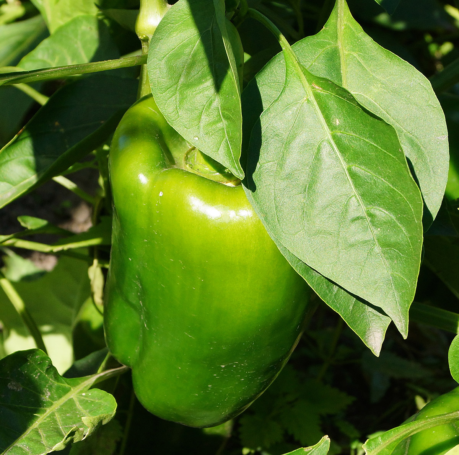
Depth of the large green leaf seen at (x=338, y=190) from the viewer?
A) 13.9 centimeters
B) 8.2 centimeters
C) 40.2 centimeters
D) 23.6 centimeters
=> D) 23.6 centimeters
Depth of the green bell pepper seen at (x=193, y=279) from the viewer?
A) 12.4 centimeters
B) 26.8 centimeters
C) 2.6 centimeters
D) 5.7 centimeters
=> B) 26.8 centimeters
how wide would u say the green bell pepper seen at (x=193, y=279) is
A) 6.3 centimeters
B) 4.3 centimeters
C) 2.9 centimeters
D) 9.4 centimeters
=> A) 6.3 centimeters
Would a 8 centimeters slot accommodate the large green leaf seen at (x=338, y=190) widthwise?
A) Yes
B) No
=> A) Yes
